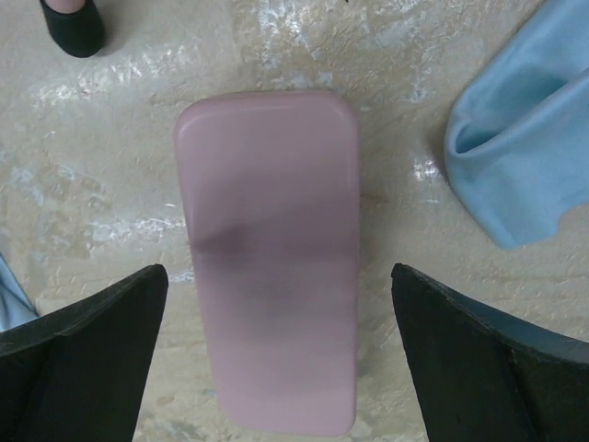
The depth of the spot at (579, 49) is 144mm.
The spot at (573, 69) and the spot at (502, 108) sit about 25mm from each other.
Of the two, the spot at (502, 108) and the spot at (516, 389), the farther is the spot at (502, 108).
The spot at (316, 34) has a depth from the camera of 156mm.
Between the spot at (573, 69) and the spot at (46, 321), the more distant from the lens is the spot at (573, 69).
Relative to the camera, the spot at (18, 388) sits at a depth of 65mm.
